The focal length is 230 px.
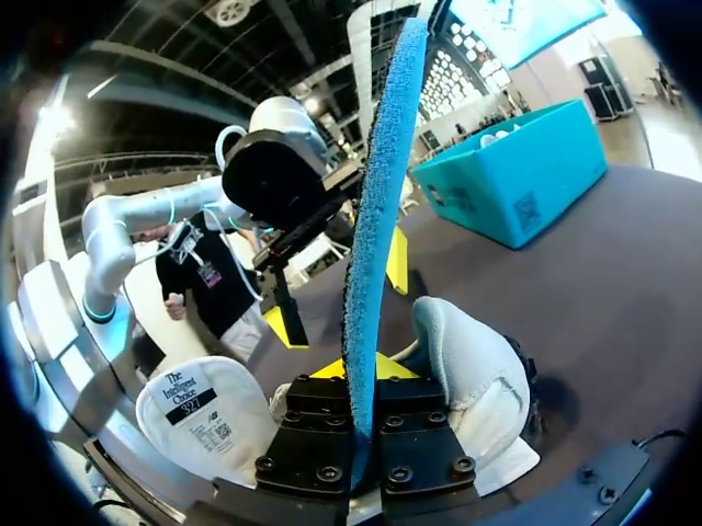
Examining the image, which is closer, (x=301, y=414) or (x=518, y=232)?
(x=301, y=414)

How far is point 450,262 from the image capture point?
35.5 centimetres

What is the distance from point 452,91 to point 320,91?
3.92m

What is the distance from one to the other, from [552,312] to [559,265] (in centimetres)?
6.9

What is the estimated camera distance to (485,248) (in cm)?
32.2

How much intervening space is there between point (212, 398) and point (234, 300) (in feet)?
3.97

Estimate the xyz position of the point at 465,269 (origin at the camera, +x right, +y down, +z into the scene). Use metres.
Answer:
(0.143, -0.001, 0.312)

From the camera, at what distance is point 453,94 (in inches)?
198.54

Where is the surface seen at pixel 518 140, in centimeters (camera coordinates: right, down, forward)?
(19.1, -16.2, 21.0)

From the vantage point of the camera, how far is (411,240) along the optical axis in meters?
0.56

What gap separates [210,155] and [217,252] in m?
6.28

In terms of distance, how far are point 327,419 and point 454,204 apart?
42.2cm

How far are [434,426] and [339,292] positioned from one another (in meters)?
0.52

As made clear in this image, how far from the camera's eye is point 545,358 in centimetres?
13.0

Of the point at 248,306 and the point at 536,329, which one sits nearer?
the point at 536,329

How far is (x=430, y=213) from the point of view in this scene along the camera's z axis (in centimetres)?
66.1

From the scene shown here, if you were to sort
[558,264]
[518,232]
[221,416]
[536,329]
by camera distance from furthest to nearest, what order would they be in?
[518,232]
[558,264]
[536,329]
[221,416]

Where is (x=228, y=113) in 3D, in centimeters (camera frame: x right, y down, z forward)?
(-340.7, -387.1, 398.1)

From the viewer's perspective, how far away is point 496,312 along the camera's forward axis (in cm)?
20.9

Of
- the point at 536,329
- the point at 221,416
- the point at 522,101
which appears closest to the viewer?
the point at 221,416

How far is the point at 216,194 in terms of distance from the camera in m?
0.54

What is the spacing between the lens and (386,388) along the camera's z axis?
0.249 feet
